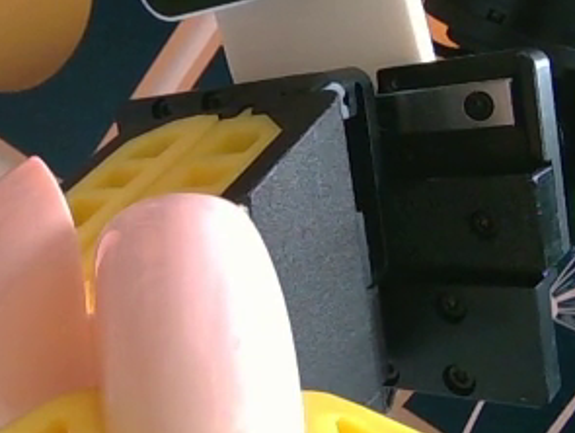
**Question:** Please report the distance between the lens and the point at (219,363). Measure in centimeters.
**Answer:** The camera is 7.3cm from the point at (219,363).

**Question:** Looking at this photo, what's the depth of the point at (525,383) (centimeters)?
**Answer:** Maybe 15.4cm.

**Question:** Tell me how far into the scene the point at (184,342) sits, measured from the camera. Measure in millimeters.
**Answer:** Roughly 74mm.

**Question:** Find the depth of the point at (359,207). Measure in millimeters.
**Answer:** The depth is 161mm.

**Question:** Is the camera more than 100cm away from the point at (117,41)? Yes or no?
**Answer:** No.

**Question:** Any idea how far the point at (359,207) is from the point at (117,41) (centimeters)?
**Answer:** I get 57.9cm.

